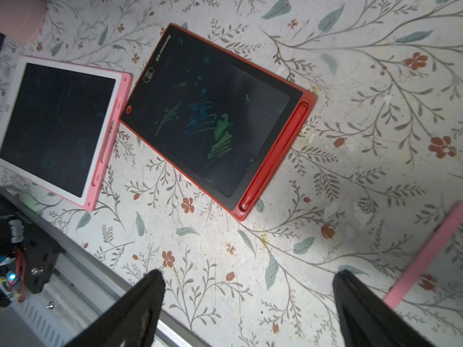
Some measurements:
The approach-axis offset between the TCP and the pink stylus at 428,255 is 0.052 metres.
To line up with the pink stylus at 428,255, the gripper must shift right.
